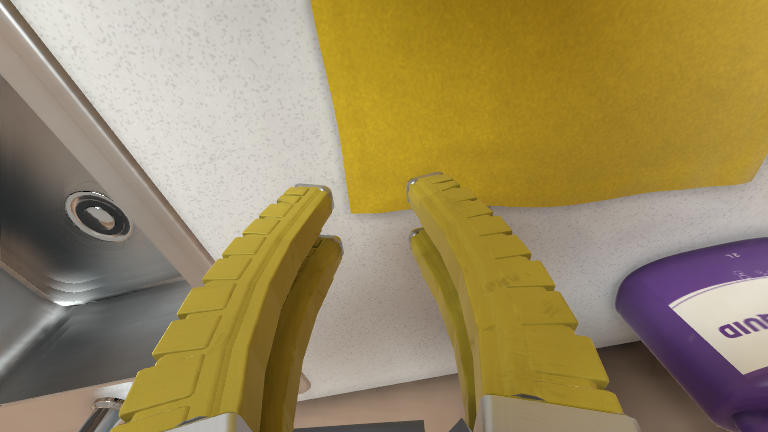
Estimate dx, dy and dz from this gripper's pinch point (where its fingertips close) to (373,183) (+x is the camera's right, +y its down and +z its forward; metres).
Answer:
(-0.003, -0.028, 0.076)

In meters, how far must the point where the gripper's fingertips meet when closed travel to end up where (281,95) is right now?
0.113

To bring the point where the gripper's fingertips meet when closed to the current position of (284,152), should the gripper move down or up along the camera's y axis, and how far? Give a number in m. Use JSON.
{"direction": "up", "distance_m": 0.050}

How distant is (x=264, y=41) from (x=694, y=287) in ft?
1.253

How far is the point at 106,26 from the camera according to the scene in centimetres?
16.9

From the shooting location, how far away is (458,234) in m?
0.098

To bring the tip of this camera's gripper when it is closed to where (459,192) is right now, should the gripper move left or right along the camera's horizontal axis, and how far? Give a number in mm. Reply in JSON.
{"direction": "right", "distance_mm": 37}

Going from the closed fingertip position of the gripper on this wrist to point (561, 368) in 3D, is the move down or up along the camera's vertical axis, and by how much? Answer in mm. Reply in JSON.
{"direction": "down", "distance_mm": 27}

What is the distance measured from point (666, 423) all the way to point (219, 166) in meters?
0.478

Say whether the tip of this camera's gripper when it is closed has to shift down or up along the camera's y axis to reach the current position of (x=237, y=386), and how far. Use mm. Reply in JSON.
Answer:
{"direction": "down", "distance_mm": 33}

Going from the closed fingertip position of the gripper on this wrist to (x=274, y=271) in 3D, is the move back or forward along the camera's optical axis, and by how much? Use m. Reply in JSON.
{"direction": "back", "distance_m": 0.056}

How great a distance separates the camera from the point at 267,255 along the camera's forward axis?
9.6 cm

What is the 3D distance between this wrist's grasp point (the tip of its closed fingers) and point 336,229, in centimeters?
11.1

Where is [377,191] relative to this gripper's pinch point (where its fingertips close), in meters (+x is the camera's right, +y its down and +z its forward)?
(0.001, -0.022, 0.080)

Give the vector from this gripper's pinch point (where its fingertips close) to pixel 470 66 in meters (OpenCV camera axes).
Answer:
(0.060, -0.098, 0.036)

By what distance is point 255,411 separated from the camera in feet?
0.212

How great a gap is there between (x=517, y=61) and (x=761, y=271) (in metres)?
0.274

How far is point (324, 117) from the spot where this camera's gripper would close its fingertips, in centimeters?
9.6

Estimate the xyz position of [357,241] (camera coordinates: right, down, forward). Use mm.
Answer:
(-24, 23, 259)

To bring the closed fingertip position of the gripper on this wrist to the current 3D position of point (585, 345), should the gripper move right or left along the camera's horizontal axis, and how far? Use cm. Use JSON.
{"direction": "right", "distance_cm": 4.8}
